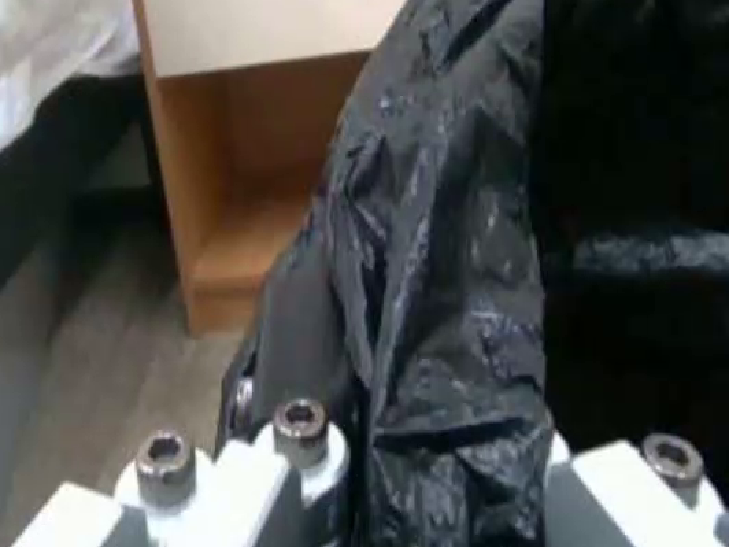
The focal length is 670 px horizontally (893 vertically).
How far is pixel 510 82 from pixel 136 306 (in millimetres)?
888

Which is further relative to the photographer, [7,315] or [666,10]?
[7,315]

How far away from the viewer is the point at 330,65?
1.027m

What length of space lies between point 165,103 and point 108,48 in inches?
3.11

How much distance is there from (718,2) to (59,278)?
977mm

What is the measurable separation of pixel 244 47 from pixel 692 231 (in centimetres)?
59.7

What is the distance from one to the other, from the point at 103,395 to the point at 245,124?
419 millimetres

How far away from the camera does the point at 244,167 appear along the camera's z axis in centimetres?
108.6

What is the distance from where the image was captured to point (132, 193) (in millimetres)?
1142

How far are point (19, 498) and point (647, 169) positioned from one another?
688mm

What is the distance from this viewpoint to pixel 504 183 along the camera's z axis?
0.409ft

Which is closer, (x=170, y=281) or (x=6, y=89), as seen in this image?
(x=6, y=89)

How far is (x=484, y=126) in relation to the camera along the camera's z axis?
127 mm

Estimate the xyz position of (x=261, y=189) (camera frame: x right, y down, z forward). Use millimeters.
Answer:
(-162, -97, 1024)

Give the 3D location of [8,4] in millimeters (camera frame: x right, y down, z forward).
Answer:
(-278, -157, 499)

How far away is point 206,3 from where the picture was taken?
71.8 cm

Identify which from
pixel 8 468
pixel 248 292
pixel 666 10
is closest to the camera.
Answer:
pixel 666 10

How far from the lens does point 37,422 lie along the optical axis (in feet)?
2.547

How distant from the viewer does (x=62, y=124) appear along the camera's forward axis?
0.690m

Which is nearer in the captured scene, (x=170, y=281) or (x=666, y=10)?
(x=666, y=10)

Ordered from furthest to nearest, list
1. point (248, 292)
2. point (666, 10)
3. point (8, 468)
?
1. point (248, 292)
2. point (8, 468)
3. point (666, 10)

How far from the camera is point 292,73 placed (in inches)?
40.73

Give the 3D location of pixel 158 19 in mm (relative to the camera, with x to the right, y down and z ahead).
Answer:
(-231, -212, 727)
